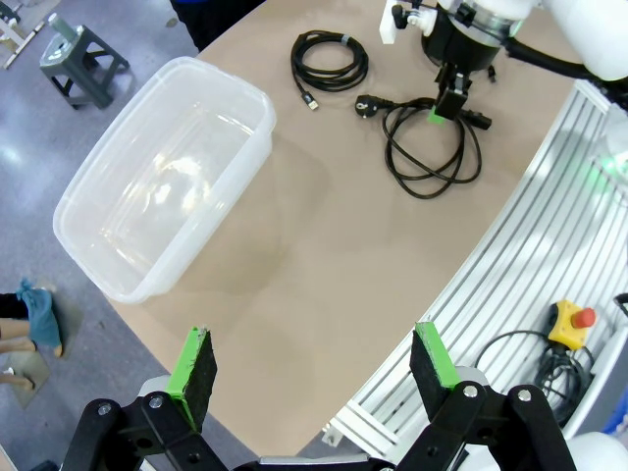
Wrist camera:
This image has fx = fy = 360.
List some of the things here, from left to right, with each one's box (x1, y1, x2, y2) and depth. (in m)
gray plastic stool: [40, 15, 130, 109], 1.244 m
clear plastic container: [53, 58, 276, 303], 0.536 m

